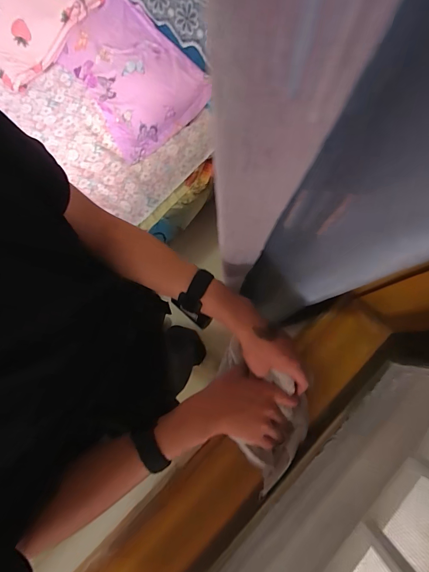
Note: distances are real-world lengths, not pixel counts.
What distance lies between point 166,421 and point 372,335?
13.87 inches

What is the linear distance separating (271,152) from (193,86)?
125.0 centimetres

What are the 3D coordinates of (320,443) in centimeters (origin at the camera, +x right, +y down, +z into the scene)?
(15.3, 22.3, 45.7)

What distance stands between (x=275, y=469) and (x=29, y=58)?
68.95 inches

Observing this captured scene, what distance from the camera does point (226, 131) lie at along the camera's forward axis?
166 millimetres

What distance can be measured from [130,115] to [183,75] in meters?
0.264

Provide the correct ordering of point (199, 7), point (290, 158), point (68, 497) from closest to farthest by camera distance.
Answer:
point (290, 158) < point (68, 497) < point (199, 7)

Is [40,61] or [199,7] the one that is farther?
[40,61]

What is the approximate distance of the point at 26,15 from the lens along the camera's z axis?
4.243 feet

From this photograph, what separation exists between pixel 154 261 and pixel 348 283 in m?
0.251

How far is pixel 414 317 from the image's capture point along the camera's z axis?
441 millimetres

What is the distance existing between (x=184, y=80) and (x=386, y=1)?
133.1 cm

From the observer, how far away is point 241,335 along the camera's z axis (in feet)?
1.413

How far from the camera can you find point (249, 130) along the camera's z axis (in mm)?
158

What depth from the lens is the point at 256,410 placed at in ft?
1.440

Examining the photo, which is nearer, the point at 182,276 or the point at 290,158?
the point at 290,158

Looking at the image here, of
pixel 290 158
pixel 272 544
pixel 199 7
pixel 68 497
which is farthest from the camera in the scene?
pixel 199 7

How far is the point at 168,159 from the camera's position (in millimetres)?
1240

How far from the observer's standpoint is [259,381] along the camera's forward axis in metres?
0.457

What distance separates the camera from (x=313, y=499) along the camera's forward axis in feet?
1.707

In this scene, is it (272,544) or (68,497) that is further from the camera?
(272,544)

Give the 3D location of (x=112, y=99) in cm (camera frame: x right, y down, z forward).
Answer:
(-40.8, -75.4, 122.8)

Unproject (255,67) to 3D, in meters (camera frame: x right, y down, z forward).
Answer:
(0.016, -0.087, 0.116)
